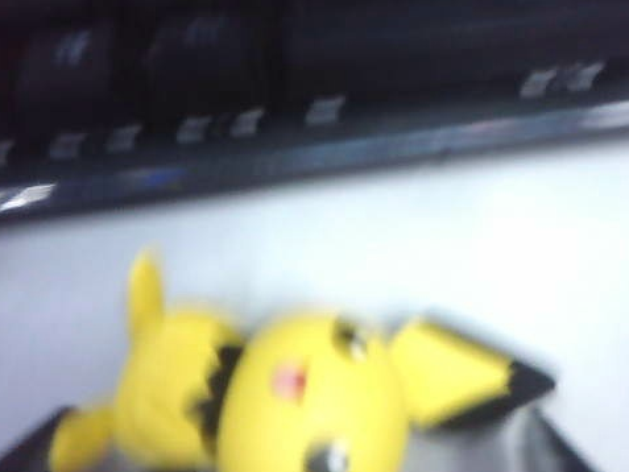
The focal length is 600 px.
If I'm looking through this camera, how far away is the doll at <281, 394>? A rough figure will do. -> 8 centimetres.
